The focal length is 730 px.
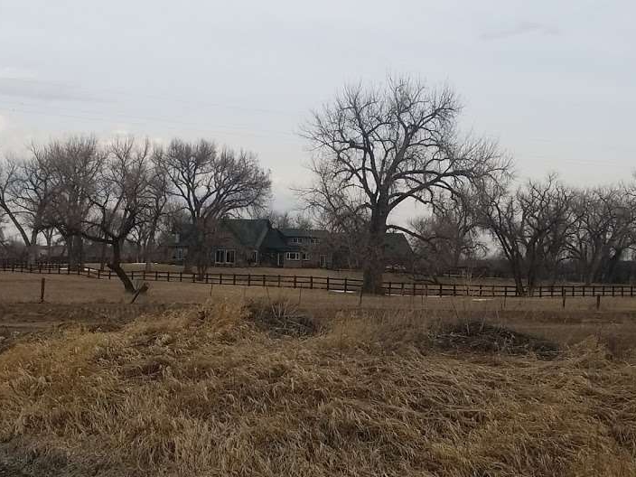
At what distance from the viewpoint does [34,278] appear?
48.9 meters

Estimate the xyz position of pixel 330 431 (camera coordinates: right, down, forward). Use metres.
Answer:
(0.14, 2.19, 8.32)

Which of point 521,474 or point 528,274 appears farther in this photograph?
point 528,274

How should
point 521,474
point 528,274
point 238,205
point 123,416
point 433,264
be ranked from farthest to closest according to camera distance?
point 238,205 → point 528,274 → point 433,264 → point 123,416 → point 521,474

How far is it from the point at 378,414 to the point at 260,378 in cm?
179

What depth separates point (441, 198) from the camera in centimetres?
4447

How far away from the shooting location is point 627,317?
92.7ft

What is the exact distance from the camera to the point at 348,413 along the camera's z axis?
333 inches

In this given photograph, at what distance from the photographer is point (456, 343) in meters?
11.7

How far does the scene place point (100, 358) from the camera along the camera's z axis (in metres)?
10.6

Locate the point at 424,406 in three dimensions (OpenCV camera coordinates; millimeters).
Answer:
(1270, 2018, 8819)

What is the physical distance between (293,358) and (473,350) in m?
3.12

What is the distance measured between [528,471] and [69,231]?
28914 mm

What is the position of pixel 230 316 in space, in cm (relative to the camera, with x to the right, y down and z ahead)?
(-142, 128, 1193)

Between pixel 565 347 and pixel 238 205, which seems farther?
pixel 238 205

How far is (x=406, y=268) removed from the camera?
46420mm

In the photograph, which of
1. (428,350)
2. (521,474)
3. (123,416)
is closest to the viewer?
(521,474)

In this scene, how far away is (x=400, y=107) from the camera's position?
150 feet

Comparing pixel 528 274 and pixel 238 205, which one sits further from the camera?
pixel 238 205

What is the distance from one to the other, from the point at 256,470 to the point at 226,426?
2.98 ft

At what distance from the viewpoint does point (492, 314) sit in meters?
17.9

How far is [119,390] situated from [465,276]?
8018mm

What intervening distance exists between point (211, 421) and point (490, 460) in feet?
10.6
